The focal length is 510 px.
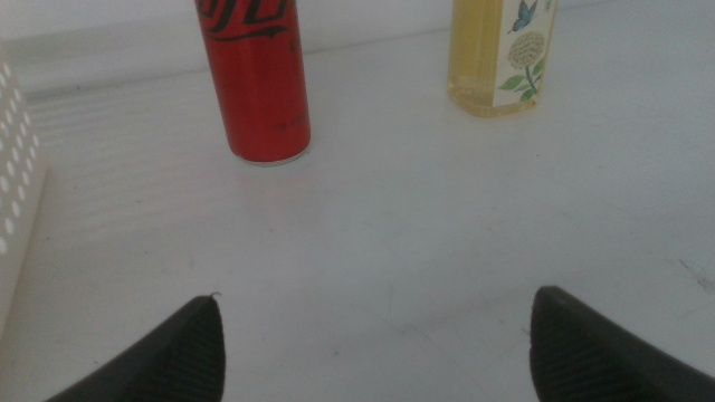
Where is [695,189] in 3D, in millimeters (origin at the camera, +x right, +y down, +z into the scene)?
(204, -7, 307)

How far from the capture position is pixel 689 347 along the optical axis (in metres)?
0.22

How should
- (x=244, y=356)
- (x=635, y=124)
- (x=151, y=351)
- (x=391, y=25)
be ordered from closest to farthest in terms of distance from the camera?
(x=151, y=351)
(x=244, y=356)
(x=635, y=124)
(x=391, y=25)

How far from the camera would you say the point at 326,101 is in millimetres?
421

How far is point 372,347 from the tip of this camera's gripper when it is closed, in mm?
113

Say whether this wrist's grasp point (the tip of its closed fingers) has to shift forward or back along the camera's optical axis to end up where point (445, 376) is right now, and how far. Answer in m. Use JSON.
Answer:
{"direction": "forward", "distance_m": 0.095}

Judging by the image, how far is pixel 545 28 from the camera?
33.3 centimetres

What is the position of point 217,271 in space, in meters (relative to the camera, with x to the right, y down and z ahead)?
(-0.074, 0.037, 0.267)

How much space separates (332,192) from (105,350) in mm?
151

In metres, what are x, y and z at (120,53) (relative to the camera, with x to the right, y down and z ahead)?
(-0.208, -0.130, 0.445)

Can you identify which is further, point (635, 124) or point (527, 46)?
point (635, 124)

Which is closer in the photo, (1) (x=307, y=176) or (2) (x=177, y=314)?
(2) (x=177, y=314)

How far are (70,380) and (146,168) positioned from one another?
16.7cm

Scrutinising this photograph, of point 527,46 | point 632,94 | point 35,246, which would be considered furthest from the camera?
point 632,94

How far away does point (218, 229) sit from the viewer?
11.60 inches

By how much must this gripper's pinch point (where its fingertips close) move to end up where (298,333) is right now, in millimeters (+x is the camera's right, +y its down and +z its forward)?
(-31, 30, 114)

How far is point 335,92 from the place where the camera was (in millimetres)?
435

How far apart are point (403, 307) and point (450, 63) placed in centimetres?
21.7

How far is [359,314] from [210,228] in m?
0.11

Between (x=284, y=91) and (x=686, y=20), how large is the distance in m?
0.47

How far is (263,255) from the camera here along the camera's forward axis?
0.28 meters

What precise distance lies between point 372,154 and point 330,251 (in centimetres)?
10.1

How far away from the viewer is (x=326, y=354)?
225mm

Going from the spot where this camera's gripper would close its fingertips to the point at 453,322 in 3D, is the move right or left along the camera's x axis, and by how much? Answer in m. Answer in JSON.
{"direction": "right", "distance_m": 0.040}

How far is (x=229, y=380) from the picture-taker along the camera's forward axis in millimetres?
216

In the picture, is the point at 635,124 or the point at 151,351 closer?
the point at 151,351

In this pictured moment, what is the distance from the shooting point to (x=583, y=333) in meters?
0.09
